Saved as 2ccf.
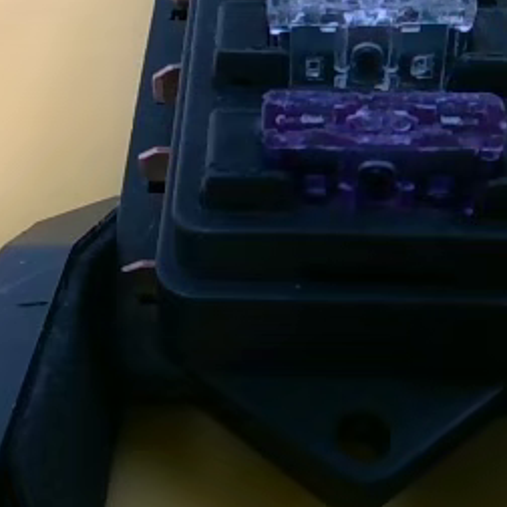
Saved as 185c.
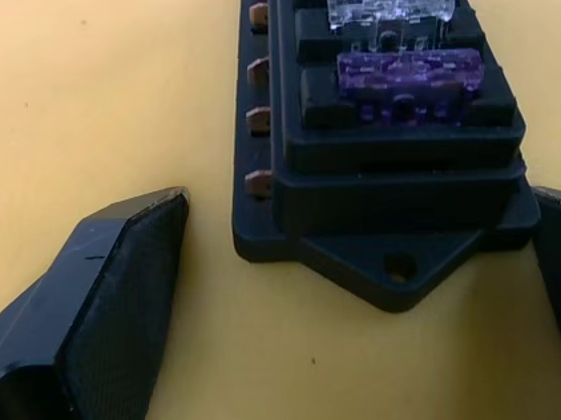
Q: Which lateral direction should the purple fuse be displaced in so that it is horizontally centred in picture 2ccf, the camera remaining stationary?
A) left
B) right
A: A
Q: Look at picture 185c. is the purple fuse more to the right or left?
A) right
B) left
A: A
